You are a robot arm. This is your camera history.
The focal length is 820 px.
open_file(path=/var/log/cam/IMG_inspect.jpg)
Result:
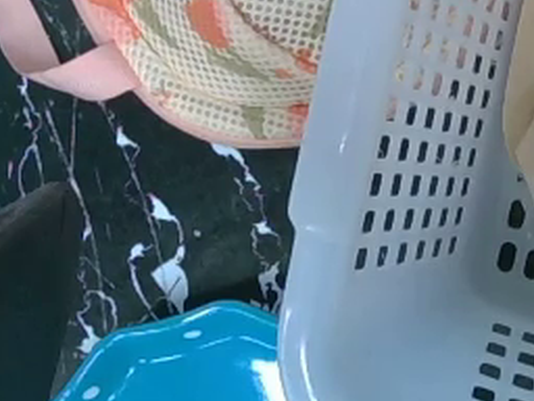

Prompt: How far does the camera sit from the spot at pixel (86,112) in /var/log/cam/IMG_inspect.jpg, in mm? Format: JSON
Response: {"value_mm": 352}

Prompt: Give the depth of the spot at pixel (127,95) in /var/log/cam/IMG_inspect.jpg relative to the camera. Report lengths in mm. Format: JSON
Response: {"value_mm": 346}

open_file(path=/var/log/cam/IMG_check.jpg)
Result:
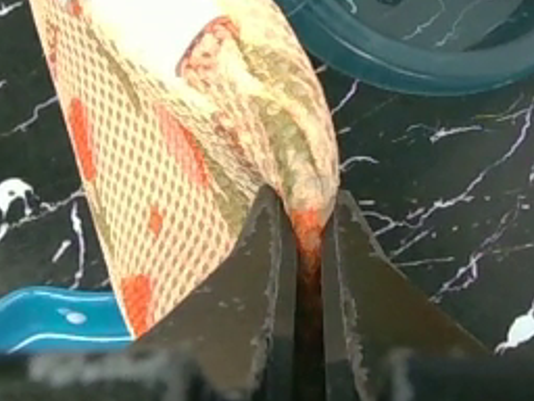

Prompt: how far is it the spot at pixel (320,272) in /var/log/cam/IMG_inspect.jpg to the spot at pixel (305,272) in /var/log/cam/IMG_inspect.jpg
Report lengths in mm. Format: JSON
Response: {"value_mm": 4}

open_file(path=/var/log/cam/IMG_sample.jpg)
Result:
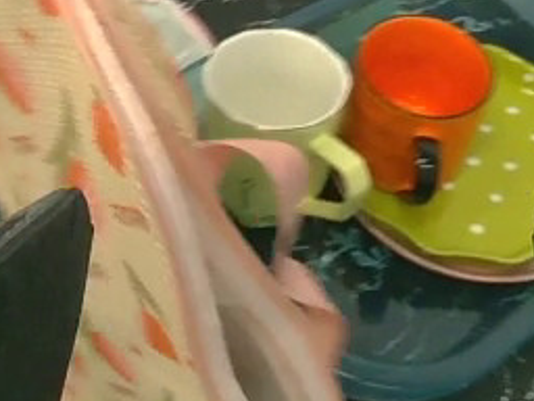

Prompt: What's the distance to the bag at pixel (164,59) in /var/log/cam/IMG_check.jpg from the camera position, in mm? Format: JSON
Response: {"value_mm": 136}

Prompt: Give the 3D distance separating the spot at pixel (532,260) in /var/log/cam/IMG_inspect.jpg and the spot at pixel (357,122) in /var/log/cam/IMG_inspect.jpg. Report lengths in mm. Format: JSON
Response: {"value_mm": 119}

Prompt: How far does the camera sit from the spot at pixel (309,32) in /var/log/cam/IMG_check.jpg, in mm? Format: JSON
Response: {"value_mm": 323}

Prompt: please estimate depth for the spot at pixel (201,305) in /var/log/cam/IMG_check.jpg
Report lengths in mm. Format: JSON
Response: {"value_mm": 94}

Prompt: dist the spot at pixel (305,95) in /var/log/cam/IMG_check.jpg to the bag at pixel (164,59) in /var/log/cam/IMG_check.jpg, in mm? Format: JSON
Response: {"value_mm": 26}

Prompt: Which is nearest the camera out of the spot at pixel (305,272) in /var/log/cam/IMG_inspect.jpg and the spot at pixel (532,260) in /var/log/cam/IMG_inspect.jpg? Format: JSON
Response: {"value": "spot at pixel (305,272) in /var/log/cam/IMG_inspect.jpg"}

